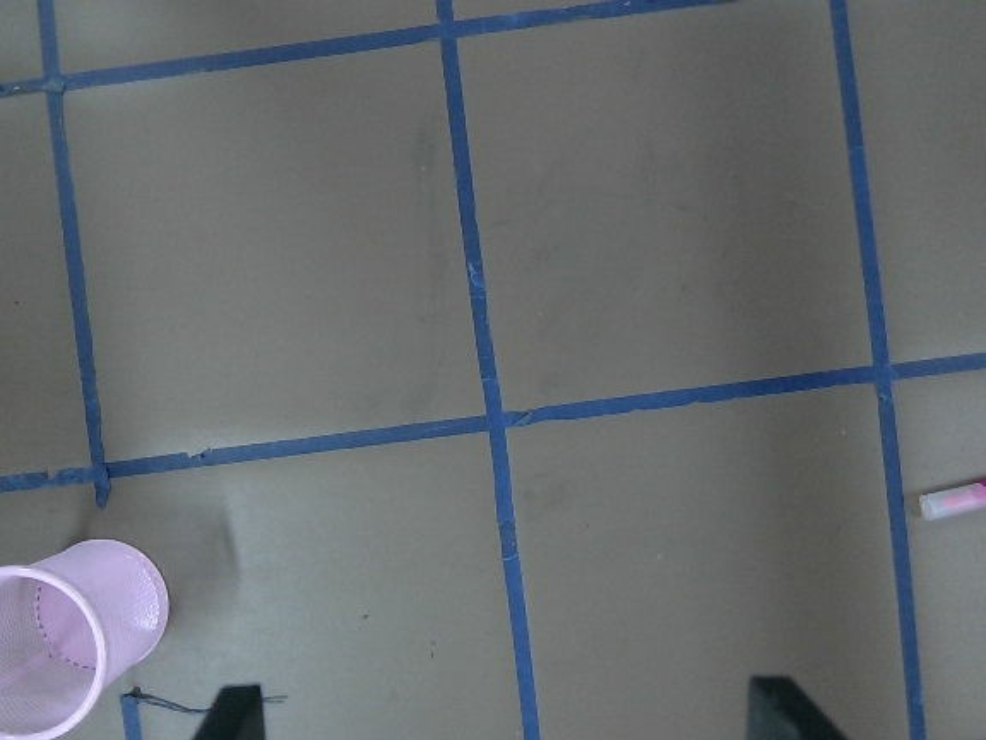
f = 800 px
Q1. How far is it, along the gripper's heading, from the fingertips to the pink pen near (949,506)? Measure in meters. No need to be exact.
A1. 0.32 m.

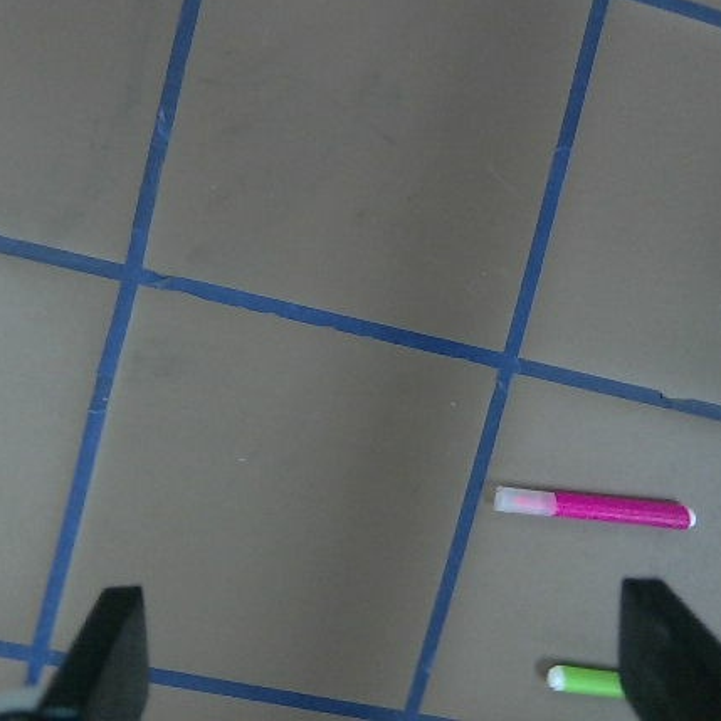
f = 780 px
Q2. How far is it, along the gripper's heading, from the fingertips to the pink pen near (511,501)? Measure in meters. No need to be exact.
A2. 0.33 m.

